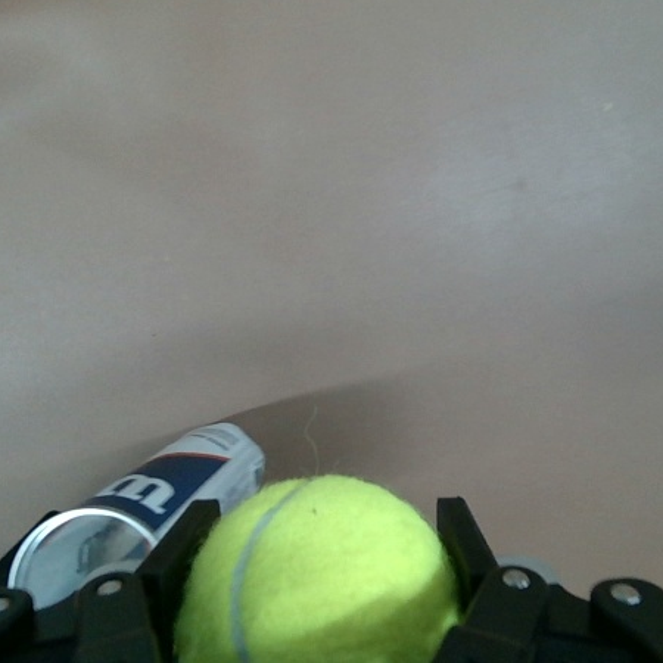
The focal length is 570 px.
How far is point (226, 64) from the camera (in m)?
0.434
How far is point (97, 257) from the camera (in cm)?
44.3
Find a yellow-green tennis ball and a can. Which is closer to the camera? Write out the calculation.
Yellow-green tennis ball: pixel (324, 570), depth ~ 11.4 cm
Can: pixel (105, 537), depth ~ 27.9 cm
Comparison: 11.4 < 27.9
Answer: yellow-green tennis ball
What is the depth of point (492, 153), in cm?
44.2
